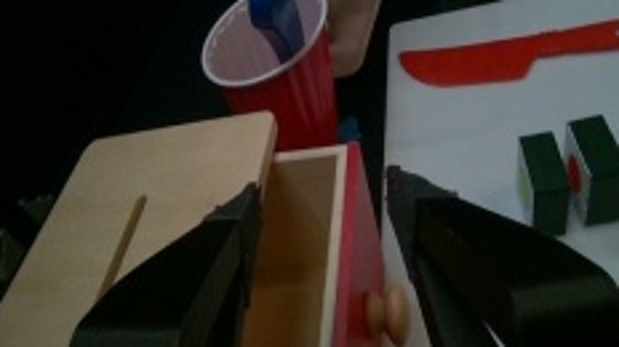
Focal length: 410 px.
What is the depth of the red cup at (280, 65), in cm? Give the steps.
Real size ≈ 8.2 cm
Endpoints: (207, 72), (329, 61)
Size in pixels = sqrt((329 - 207)^2 + (72 - 61)^2) = 122 px
Depth = focal length * real size / size in pixels = 410 * 8.2 / 122 = 27.6 cm
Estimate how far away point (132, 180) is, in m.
0.23
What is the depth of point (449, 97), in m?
0.32
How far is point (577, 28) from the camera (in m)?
0.31
